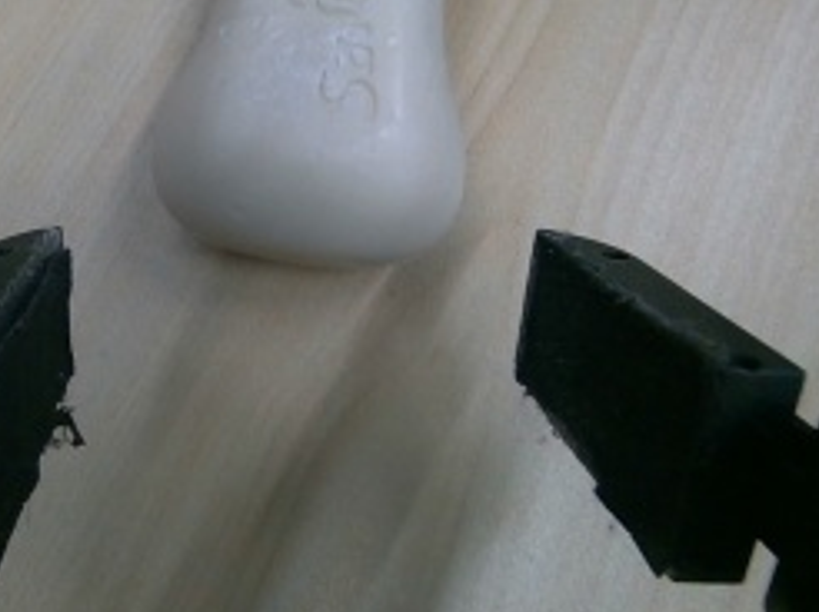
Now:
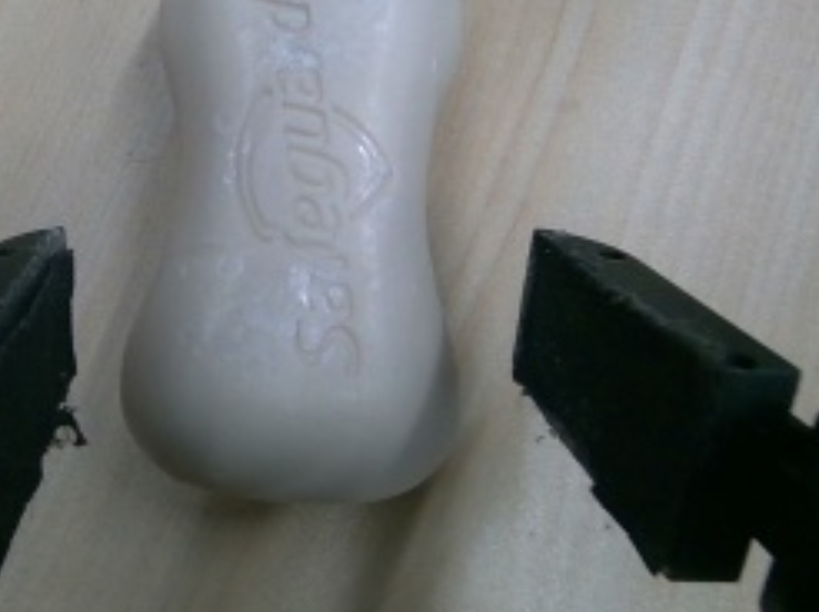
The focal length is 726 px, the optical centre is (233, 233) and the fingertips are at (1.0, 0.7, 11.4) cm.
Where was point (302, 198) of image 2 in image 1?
out of view
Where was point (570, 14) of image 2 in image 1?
out of view
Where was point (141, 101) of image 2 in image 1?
out of view
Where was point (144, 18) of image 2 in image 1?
out of view
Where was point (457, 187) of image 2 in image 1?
[473, 29]
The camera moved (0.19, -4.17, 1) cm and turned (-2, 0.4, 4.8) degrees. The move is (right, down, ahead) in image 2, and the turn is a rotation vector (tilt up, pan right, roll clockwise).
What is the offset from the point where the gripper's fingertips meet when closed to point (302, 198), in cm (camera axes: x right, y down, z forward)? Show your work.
Match in image 1: out of view, so can't triangulate
Depth: about 10.4 cm
Right of the camera = (x - centre x) * depth / focal length = (302 - 233) * 10.4 / 726 = 1.0 cm
Down from the camera = (y - centre y) * depth / focal length = (198 - 233) * 10.4 / 726 = -0.5 cm
Offset = (right, down, depth) - fingertips = (1.0, -0.5, 10.4) - (1.0, 0.7, 11.4) = (0.0, -1.2, -1.0) cm
Between the fingers? maybe
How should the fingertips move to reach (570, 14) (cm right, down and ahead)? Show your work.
Match in image 1: out of view, so can't triangulate
Depth: about 14.1 cm
Right of the camera = (x - centre x) * depth / focal length = (570 - 233) * 14.1 / 726 = 6.5 cm
Down from the camera = (y - centre y) * depth / focal length = (14 - 233) * 14.1 / 726 = -4.3 cm
Offset = (right, down, depth) - fingertips = (6.5, -4.3, 14.1) - (1.0, 0.7, 11.4) = (5.5, -5.0, 2.7) cm
Between the fingers? no
